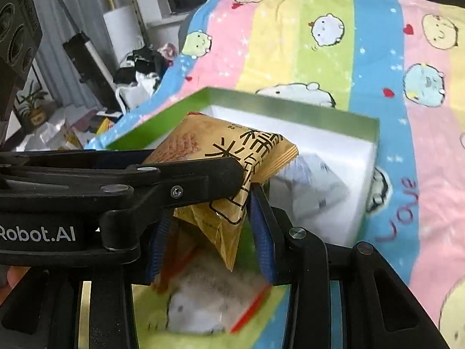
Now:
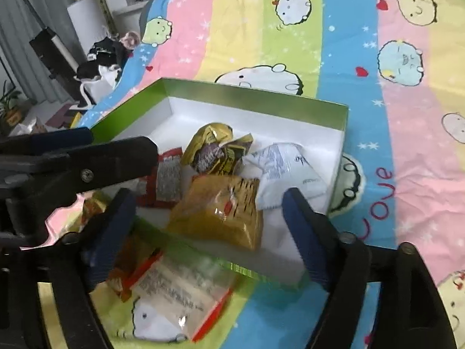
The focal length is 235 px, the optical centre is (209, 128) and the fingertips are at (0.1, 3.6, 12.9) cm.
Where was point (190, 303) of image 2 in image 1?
[231, 296]
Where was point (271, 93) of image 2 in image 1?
[311, 105]
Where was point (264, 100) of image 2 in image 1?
[304, 112]
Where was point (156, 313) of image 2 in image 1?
[193, 306]
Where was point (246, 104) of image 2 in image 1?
[287, 116]
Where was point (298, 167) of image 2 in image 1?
[325, 175]
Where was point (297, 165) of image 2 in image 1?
[323, 173]
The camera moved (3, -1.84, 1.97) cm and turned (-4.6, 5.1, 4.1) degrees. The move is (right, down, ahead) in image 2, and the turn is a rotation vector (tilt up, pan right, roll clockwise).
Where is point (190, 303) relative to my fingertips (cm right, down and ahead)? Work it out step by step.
Match in image 1: (231, 296)
Lens distortion: too large to triangulate
Estimated depth ≈ 15.8 cm
Right of the camera ≈ -1.6 cm
Down from the camera ≈ 14.9 cm
From the fingertips = (right, down, depth) − fingertips = (-1.6, 14.9, 15.8) − (0.1, 3.6, 12.9) = (-1.7, 11.3, 2.9) cm
Between the fingers? no
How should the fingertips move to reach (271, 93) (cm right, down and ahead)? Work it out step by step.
Match in image 1: (311, 105)
Lens distortion: too large to triangulate
Estimated depth ≈ 26.7 cm
Right of the camera ≈ 7.2 cm
Down from the camera ≈ -4.1 cm
From the fingertips = (right, down, depth) − fingertips = (7.2, -4.1, 26.7) − (0.1, 3.6, 12.9) = (7.1, -7.7, 13.8) cm
Between the fingers? no
